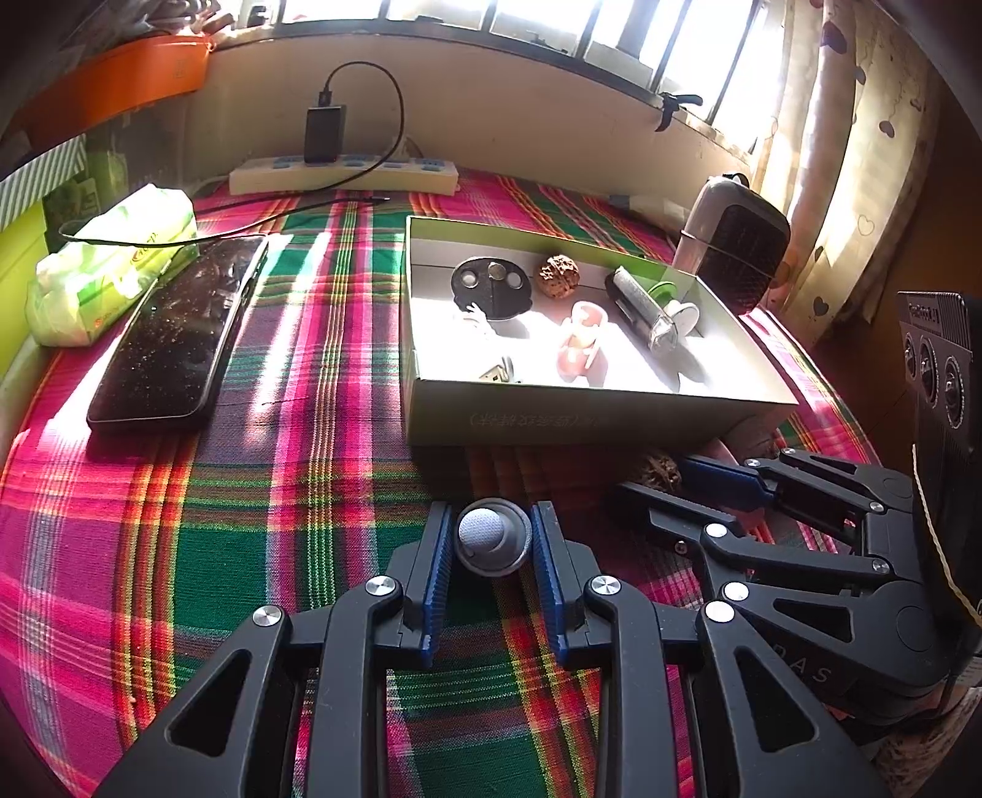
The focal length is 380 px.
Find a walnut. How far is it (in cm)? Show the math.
Pixel: (557, 278)
Opposite edges: (541, 265), (575, 288)
Span in pixels = sqrt((575 - 541)^2 + (288 - 265)^2) = 41 px
True span: about 2.6 cm
Distance from the camera = focal length * true span / span in pixels = 380 * 2.6 / 41 = 24.1 cm
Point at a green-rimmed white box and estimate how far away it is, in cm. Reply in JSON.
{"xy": [680, 400], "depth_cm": 15.3}
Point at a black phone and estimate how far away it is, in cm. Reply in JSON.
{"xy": [172, 314], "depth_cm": 14.4}
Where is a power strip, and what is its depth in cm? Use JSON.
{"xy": [261, 175], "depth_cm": 28.2}
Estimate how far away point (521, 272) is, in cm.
21.2
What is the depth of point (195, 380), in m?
0.13
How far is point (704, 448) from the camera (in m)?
0.18
